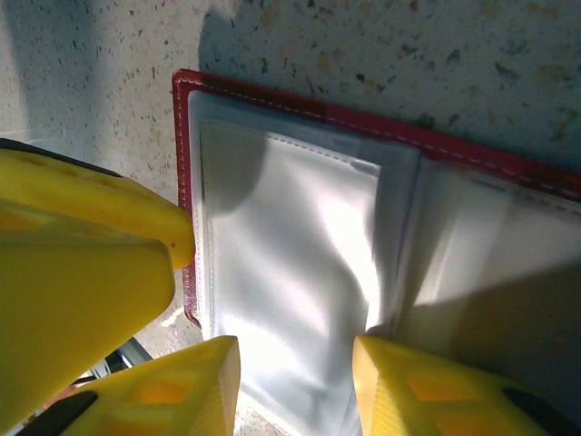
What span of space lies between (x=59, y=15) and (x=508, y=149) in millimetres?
207

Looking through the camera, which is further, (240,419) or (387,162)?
(240,419)

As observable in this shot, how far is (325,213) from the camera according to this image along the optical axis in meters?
0.085

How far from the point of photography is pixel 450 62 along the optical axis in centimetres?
6.3

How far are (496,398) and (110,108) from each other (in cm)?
17.9

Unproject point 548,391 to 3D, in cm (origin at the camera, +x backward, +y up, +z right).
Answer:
(-6.7, -3.2, 4.9)

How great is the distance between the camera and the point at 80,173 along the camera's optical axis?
0.357 ft

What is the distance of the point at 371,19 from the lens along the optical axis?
0.070m

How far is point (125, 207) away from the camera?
3.90 inches

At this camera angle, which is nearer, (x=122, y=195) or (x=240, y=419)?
(x=122, y=195)

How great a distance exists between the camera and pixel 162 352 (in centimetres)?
22.7

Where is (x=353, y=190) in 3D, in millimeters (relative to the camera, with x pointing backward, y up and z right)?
(-78, 7, 13)

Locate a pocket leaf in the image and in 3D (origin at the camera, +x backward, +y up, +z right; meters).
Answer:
[290, 246], at (-0.096, -0.007, 0.000)

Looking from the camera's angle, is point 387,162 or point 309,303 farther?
point 309,303

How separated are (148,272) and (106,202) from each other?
3.7 centimetres

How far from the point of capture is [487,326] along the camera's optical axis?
0.235ft

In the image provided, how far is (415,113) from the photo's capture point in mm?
70

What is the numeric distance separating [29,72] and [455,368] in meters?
0.290
